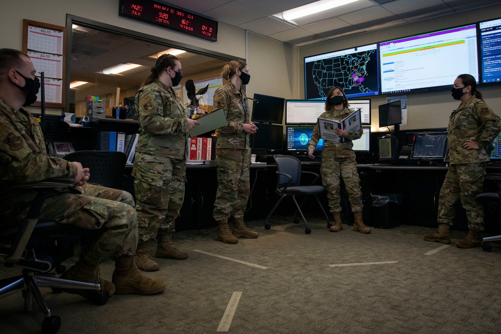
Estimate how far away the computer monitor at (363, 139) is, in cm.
464.8
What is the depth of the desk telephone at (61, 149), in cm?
314.5
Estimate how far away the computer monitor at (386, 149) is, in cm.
436.7
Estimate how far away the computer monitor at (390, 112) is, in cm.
446.5
